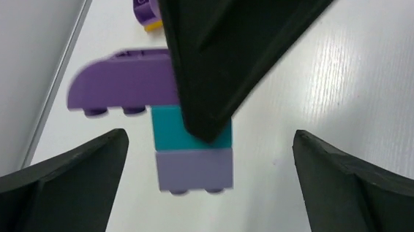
Can you tell me the distance from the gripper's fingers to the small purple brick at pixel column 143, row 2?
1) 14 inches
2) 1 inch
3) 3 inches
4) 7 inches

1)

For alignment with the teal brick at pixel column 168, row 131, would you move the gripper left or right?
1) right
2) left

2)

